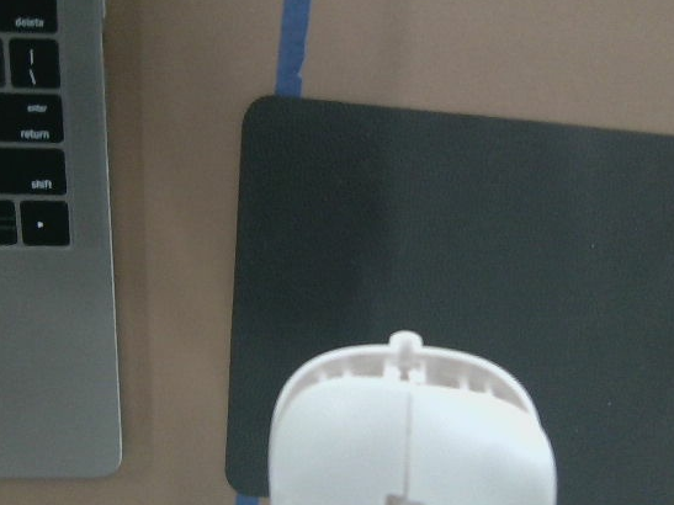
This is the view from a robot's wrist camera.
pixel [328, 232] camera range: 9 in
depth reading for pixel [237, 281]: 9 in
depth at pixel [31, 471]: 9 in
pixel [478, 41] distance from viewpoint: 8 in
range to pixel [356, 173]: 9 in
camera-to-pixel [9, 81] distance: 8 in
